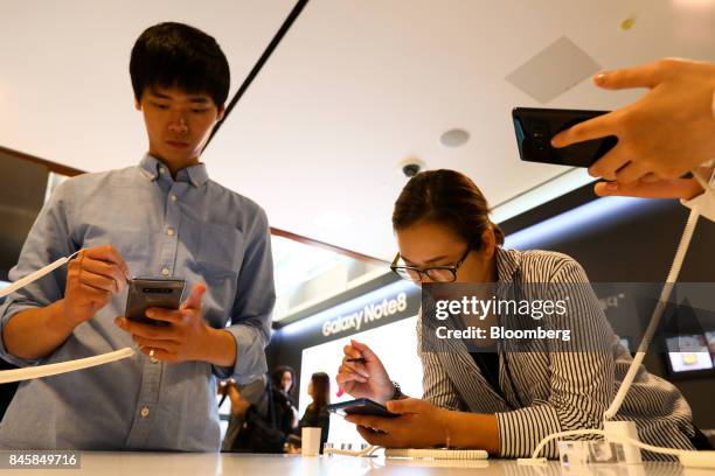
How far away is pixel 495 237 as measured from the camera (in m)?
1.56

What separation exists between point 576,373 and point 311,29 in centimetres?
238

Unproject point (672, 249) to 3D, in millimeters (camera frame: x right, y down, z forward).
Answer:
(2335, 82, 3596)

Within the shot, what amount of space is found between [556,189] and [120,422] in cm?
410

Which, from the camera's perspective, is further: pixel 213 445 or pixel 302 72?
pixel 302 72

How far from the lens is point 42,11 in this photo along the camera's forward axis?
267 centimetres

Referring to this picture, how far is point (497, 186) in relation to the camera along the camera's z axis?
14.2 feet

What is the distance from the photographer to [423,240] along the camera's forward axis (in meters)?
1.48

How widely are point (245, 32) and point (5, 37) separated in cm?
140

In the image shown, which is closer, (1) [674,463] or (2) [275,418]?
(1) [674,463]

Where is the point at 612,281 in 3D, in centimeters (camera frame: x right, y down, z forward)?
(205, 35, 390)

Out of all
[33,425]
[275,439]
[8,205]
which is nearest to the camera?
[33,425]

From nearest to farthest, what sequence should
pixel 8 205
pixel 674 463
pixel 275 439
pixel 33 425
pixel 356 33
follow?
pixel 674 463 < pixel 33 425 < pixel 356 33 < pixel 8 205 < pixel 275 439

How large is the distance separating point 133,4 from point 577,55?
8.28ft

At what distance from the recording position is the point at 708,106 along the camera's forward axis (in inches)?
26.0

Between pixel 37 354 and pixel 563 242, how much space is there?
13.6 feet

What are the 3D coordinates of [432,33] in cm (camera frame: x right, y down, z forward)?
(42, -116, 273)

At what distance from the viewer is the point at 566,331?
1210mm

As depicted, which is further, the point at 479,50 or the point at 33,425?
the point at 479,50

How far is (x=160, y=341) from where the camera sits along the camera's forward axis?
0.97 m

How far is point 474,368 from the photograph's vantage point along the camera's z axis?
1358 mm

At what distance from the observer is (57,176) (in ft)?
17.5

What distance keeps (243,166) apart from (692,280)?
3484 mm
